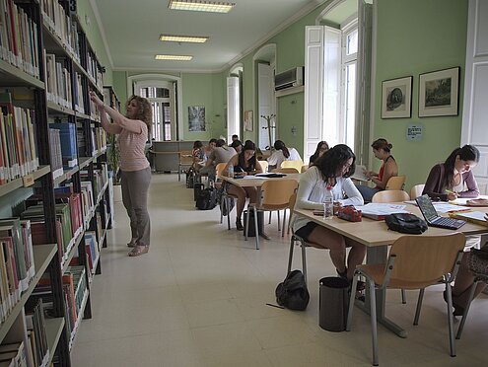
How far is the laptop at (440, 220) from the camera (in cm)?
263.9
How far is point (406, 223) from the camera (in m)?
2.402
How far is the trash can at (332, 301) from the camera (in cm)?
262.9
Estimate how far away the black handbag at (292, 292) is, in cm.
296.3
